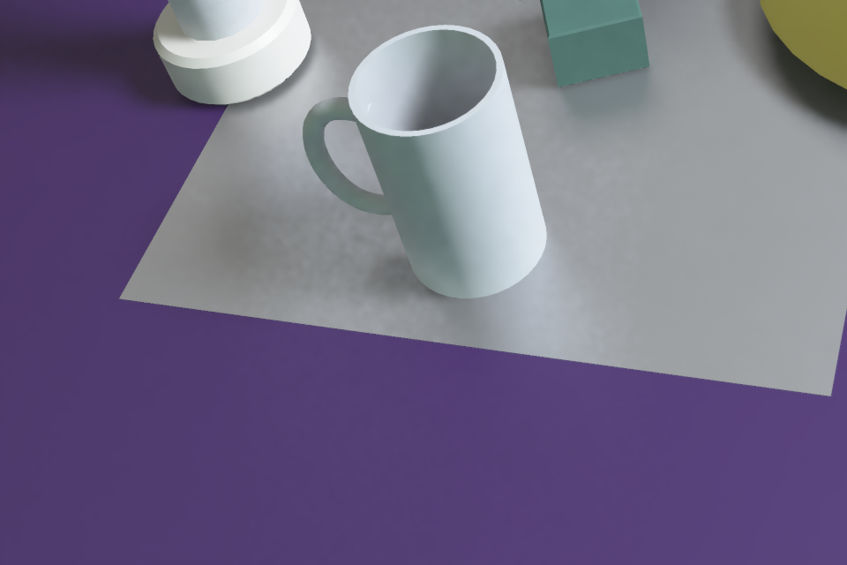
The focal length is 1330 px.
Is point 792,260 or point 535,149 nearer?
point 792,260

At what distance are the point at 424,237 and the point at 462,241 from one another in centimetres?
1.7

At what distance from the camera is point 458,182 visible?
55.7 centimetres

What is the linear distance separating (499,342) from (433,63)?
12.8cm

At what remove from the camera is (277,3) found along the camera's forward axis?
2.414 feet

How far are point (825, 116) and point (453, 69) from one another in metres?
0.185

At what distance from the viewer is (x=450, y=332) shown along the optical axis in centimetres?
60.7

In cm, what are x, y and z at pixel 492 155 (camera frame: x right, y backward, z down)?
(2.9, -55.7, -5.3)

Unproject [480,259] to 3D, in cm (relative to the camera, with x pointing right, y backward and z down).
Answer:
(2.6, -59.5, -1.0)

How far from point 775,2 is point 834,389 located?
8.84 inches

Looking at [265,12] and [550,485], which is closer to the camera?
[550,485]

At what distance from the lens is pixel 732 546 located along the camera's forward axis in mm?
508

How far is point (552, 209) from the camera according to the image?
0.639 meters

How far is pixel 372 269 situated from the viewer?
25.28 inches

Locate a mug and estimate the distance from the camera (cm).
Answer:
(446, 169), 55.1 cm

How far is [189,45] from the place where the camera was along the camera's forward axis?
731 millimetres

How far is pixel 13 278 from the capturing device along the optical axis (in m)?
0.699
